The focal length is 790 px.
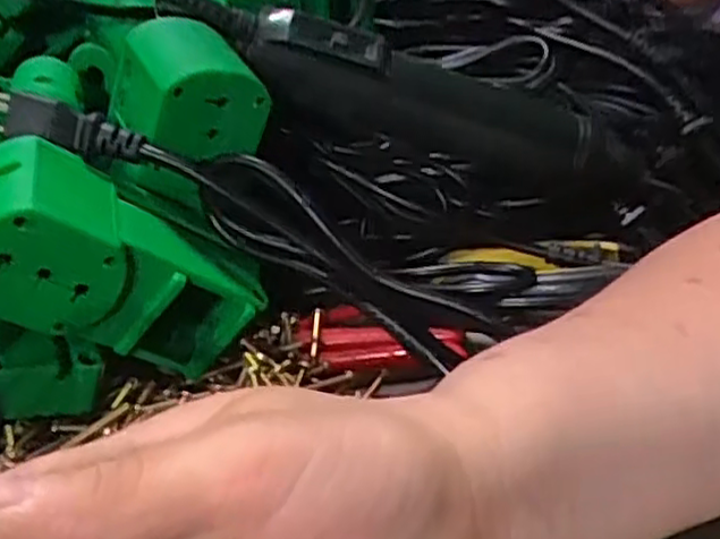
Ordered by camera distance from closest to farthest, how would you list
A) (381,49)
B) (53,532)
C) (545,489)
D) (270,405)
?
(53,532) < (270,405) < (545,489) < (381,49)

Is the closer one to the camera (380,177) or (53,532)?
(53,532)

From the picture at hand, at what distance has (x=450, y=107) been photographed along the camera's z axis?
1.253ft

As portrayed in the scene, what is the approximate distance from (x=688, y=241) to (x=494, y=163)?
0.425 ft

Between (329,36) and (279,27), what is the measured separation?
0.023 metres

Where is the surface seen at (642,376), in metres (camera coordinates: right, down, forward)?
(0.080, 0.030, 0.225)

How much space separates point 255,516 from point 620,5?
58.6 centimetres

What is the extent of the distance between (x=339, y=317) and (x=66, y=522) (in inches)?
9.88

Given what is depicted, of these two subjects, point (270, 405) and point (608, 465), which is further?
point (608, 465)

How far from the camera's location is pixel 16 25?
0.415m

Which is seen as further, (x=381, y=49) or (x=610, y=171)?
(x=610, y=171)

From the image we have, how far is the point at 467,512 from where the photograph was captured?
7.03 inches

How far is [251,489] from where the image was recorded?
15.4 centimetres

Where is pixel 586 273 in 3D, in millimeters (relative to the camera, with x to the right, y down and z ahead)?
(112, 2, 392)

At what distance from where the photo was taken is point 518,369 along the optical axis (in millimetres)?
212

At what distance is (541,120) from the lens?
0.415m

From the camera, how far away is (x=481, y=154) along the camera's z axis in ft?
1.347

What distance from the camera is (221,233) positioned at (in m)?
0.339

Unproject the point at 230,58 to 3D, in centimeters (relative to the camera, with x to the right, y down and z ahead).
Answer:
(-5.4, -8.8, 33.0)

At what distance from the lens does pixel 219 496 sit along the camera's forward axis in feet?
0.498

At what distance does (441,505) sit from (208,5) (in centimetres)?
25.4

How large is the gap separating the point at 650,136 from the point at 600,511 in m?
0.289

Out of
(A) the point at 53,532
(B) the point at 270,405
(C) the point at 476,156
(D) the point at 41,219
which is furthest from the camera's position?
(C) the point at 476,156
